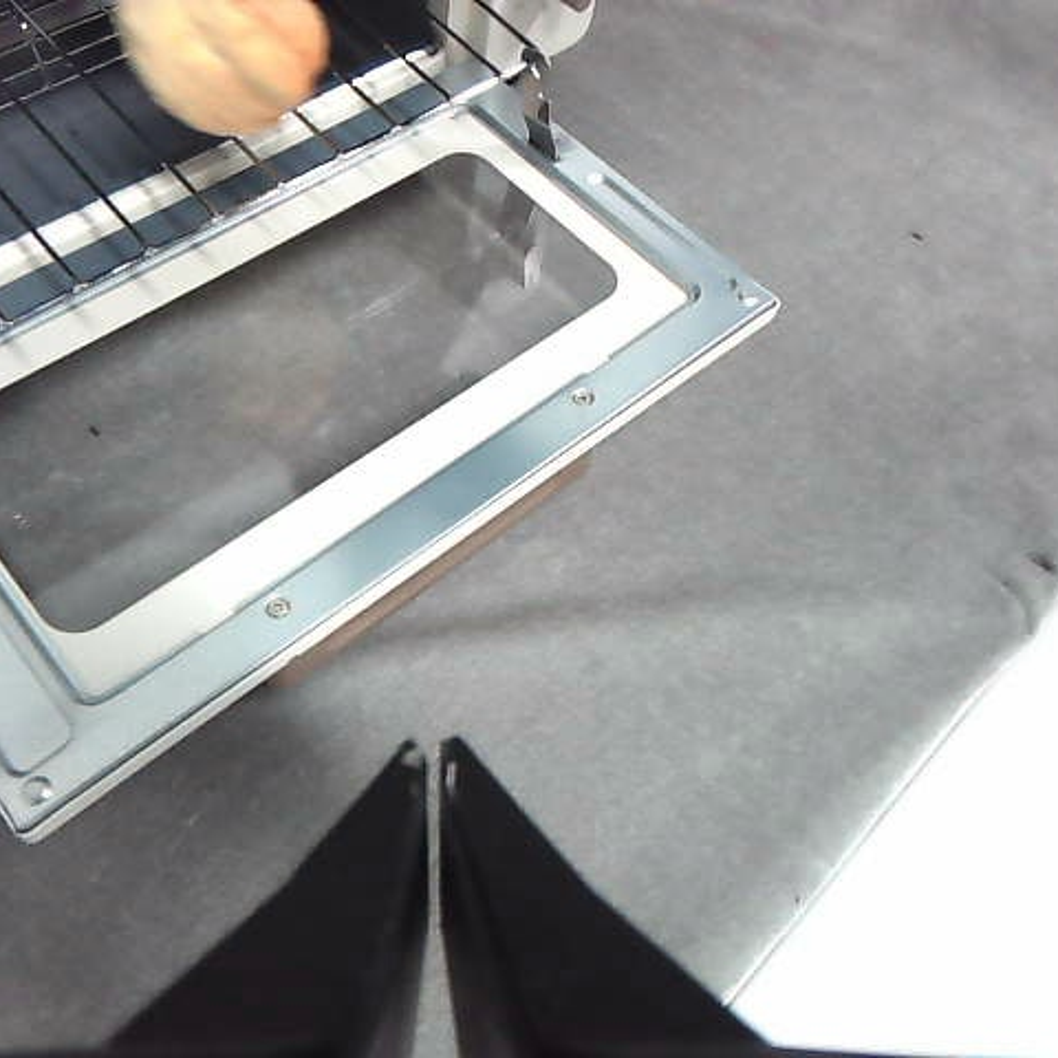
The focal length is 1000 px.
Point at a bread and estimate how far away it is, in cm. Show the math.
Location: (225, 65)
Opposite edges: (135, 67), (325, 67)
Span in the image = 325 − 135 = 190 px
True span ≈ 6.1 cm
Depth = focal length × true span ÷ span in the image = 1000 × 6.1 ÷ 190 = 32.1 cm
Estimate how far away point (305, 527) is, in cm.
29.5
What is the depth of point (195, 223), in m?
0.355
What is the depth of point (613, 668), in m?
0.323
